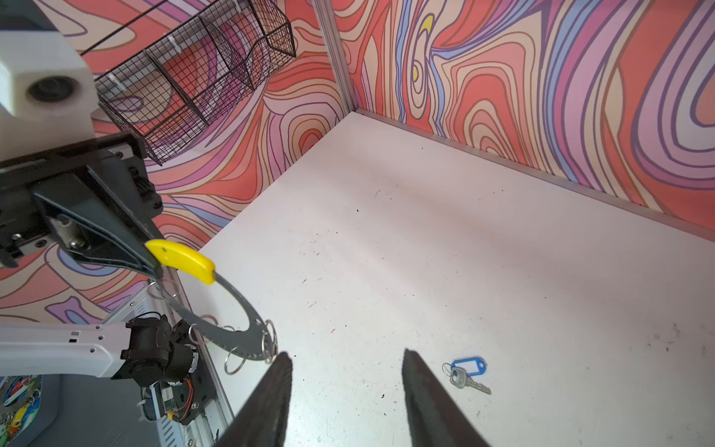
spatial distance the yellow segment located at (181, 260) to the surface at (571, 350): 49 centimeters
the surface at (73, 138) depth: 17 centimeters
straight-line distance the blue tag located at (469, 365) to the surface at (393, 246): 23 centimeters
